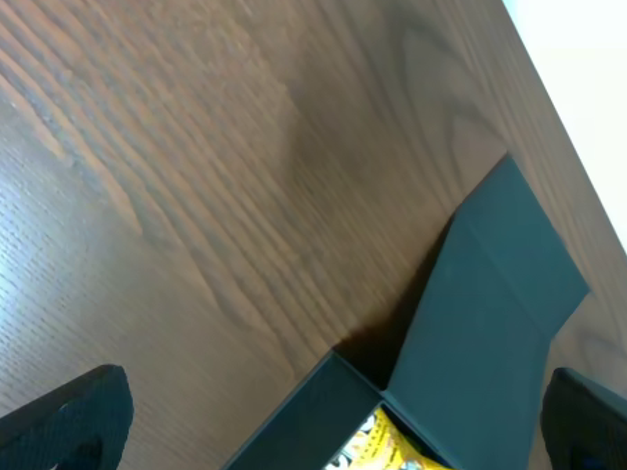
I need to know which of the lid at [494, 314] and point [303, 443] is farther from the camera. lid at [494, 314]
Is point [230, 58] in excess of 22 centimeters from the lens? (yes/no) yes
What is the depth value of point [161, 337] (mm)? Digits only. 320
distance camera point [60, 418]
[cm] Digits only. 7.5
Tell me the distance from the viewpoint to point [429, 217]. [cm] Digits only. 38.9
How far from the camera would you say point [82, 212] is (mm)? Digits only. 289
